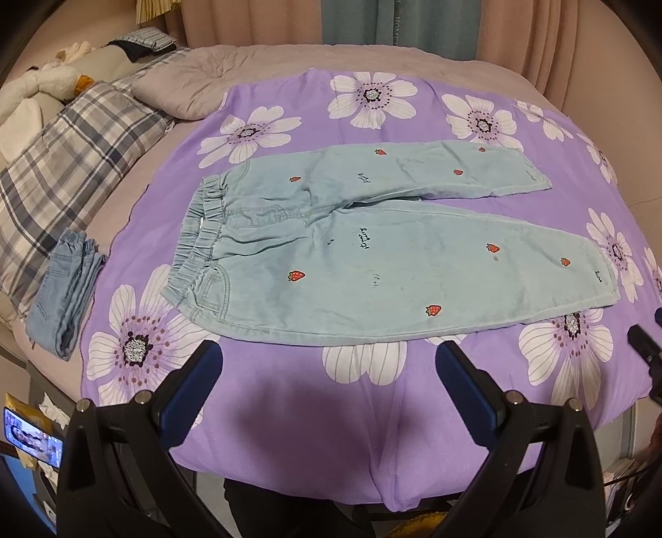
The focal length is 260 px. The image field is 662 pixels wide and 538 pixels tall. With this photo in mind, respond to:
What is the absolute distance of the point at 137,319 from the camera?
0.845 ft

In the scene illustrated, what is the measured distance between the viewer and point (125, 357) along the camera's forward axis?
22.5 cm

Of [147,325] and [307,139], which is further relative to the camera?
[307,139]

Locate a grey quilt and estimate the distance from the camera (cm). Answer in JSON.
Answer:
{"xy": [186, 91], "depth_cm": 54.6}

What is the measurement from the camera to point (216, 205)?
33.7 centimetres

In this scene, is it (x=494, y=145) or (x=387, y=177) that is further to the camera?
(x=494, y=145)

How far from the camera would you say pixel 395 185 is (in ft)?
1.12

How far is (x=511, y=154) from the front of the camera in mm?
443

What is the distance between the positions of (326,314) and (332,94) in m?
0.56

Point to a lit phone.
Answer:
(33,439)

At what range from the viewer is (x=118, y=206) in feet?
1.31

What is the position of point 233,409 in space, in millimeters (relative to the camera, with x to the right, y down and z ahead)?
(-96, 134, 206)

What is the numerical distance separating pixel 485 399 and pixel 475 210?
1.166 ft

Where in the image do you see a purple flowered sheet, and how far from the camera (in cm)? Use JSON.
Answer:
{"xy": [331, 414], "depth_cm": 20.4}

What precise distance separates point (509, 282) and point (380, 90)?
1.770 ft

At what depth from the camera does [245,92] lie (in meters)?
0.54

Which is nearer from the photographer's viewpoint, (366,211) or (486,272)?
(486,272)

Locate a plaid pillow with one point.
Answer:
(70,166)

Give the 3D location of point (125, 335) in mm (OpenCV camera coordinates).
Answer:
(-269, 84, 242)

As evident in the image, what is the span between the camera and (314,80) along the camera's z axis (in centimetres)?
52.3

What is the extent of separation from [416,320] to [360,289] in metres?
0.07
